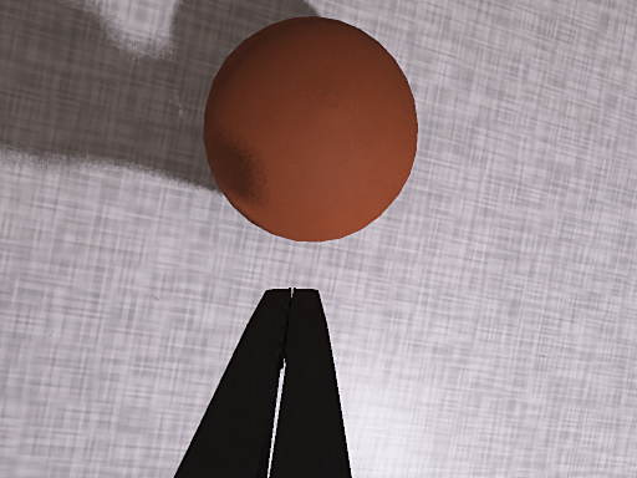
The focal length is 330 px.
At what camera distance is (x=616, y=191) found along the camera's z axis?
16.6cm

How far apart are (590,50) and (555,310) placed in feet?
0.424

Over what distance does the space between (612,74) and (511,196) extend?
82mm

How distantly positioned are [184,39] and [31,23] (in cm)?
5.4

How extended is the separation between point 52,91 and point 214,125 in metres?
0.088

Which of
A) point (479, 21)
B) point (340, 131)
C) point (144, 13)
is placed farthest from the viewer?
point (479, 21)

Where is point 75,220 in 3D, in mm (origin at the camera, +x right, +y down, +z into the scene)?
(-94, -7, 126)

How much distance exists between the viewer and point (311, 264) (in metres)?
0.142

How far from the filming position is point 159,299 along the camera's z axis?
13.2 centimetres

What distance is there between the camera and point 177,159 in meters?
0.132

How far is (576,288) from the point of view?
0.164 m

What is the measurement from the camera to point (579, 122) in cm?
16.1

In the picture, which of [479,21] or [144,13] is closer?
[144,13]

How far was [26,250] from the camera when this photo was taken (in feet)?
0.407

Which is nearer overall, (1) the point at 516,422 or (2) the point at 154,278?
(2) the point at 154,278

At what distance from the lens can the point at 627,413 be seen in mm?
172

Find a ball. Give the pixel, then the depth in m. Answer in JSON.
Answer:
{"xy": [310, 128], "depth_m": 0.074}

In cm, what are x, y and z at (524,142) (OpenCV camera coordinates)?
(9.9, -4.6, 15.6)
